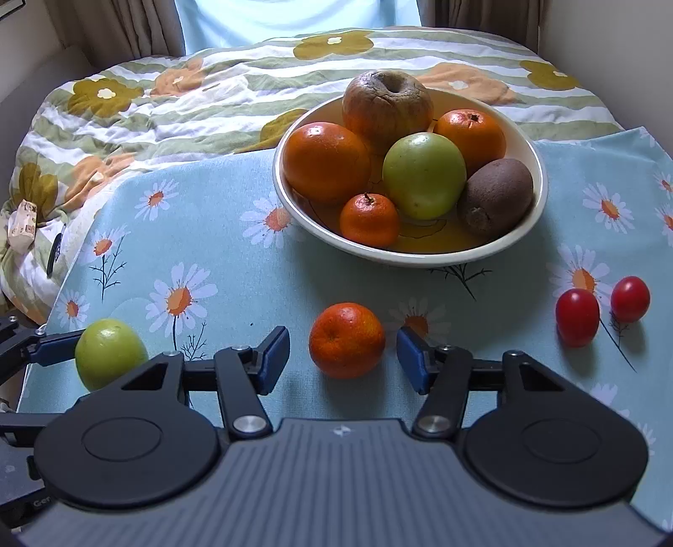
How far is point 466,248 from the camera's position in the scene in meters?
0.187

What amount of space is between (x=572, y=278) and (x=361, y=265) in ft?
0.485

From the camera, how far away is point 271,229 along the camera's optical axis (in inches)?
8.82

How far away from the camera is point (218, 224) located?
235 mm

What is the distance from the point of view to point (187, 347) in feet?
0.589

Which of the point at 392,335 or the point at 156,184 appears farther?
the point at 156,184

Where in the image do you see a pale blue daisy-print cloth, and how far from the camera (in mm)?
(219, 236), 228 mm

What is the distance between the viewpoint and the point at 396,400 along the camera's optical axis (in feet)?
0.495

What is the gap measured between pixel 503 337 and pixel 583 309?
0.052 m

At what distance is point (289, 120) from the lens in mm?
634

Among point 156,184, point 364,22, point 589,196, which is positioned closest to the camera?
point 589,196

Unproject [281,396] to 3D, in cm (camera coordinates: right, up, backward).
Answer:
(-3.2, -7.6, -15.8)

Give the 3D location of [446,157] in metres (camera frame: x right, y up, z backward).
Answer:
(0.062, 0.059, -0.170)

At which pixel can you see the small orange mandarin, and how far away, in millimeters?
(347, 340), 144 millimeters

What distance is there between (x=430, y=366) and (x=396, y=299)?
91 millimetres

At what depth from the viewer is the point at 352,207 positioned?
0.180m

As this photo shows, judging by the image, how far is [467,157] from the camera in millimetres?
197

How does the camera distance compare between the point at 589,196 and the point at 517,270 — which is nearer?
the point at 517,270

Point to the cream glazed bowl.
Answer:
(421, 255)

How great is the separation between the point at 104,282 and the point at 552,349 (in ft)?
1.123
